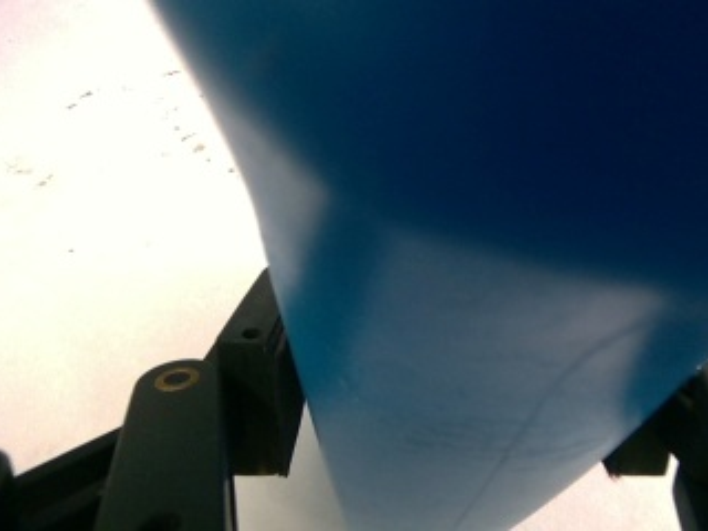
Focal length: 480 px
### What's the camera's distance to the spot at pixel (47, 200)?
219 mm

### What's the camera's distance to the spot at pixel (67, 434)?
163 mm

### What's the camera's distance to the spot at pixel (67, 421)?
165 mm

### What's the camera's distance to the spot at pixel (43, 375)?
174 mm

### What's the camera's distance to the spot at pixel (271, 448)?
81 mm

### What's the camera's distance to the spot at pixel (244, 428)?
79 mm

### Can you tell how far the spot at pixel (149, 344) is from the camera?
180 mm

